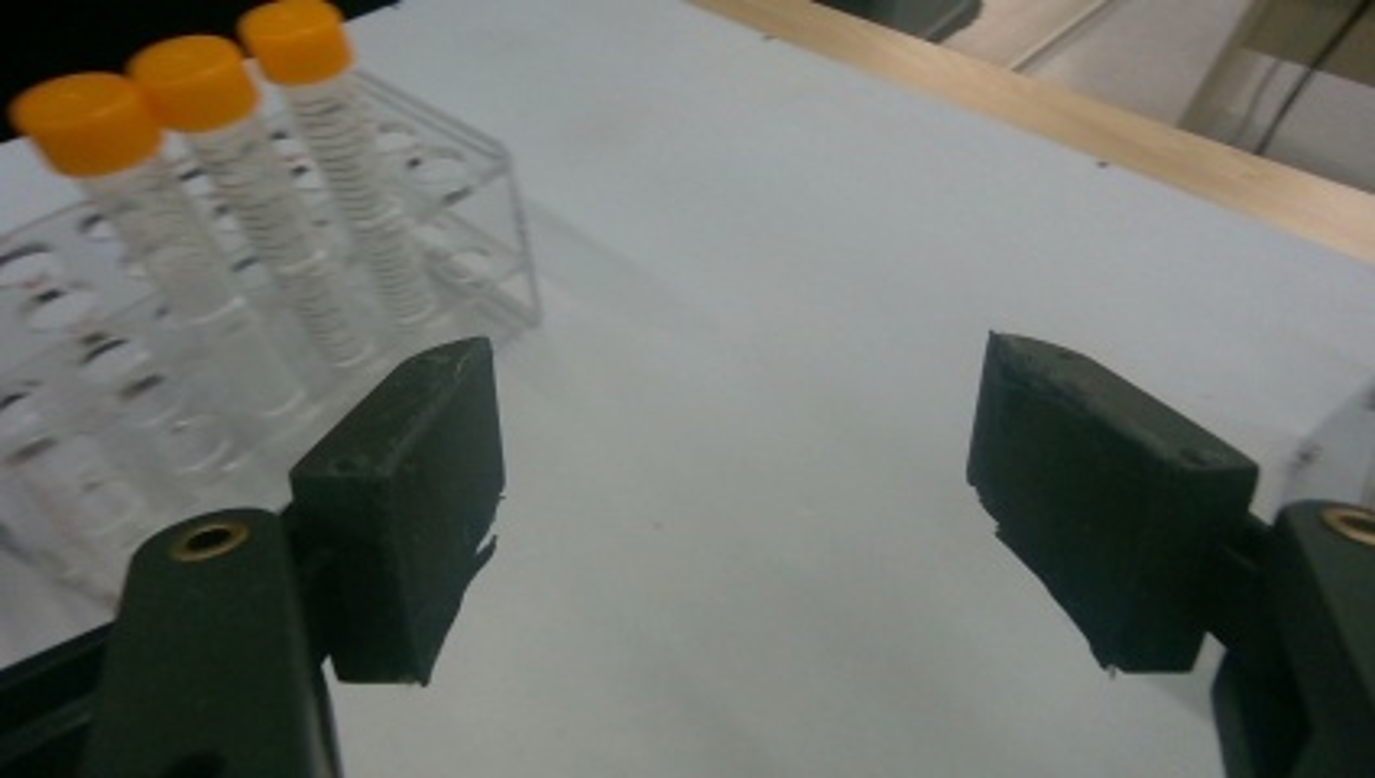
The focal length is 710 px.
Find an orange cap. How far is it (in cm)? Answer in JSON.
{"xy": [82, 118], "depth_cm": 13.0}
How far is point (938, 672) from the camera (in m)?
0.186
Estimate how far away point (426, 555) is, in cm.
7.6
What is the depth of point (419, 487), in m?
0.075
